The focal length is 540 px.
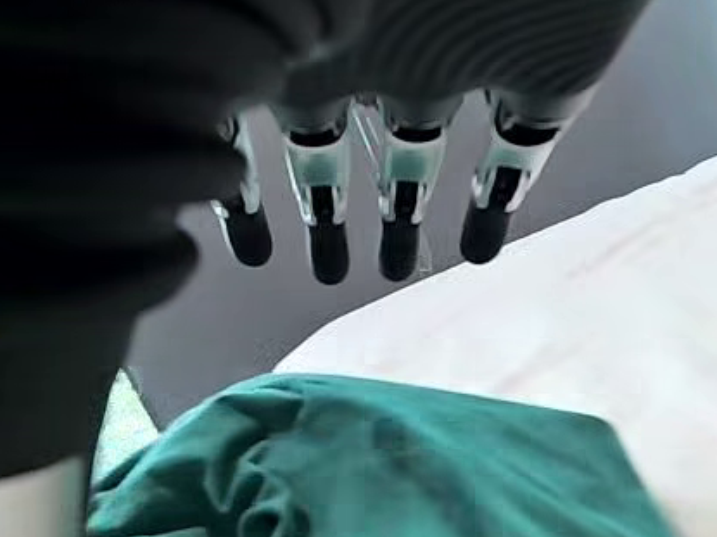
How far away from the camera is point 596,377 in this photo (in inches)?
12.99

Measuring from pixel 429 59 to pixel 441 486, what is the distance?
0.12 metres

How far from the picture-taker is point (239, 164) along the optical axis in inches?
2.70

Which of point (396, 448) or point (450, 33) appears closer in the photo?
point (450, 33)

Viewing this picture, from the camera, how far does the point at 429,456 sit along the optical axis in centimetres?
16.8

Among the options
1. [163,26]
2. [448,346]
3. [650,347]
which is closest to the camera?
[163,26]

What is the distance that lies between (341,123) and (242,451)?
0.380 feet

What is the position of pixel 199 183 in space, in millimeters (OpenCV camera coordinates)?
(-18, -9, 63)

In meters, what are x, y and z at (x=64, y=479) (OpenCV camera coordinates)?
(-0.042, 0.030, 0.073)

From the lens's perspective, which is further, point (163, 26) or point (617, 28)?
point (617, 28)

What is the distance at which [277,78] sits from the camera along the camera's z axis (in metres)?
0.07

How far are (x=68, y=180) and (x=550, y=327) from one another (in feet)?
1.46

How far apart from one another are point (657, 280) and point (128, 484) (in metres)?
0.43

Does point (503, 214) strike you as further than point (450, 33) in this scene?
Yes

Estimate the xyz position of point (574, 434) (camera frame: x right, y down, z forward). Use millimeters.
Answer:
(75, 58, 187)

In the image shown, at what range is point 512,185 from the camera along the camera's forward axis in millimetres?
151

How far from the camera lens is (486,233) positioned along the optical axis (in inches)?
6.43

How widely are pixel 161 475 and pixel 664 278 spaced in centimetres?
41.7

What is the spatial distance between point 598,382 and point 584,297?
6.95 inches

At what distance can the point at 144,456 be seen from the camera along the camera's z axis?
180mm

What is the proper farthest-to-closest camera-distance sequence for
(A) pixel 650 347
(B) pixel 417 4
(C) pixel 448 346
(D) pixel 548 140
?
(C) pixel 448 346, (A) pixel 650 347, (D) pixel 548 140, (B) pixel 417 4

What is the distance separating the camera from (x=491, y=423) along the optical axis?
191mm

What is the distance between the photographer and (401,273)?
7.32 inches
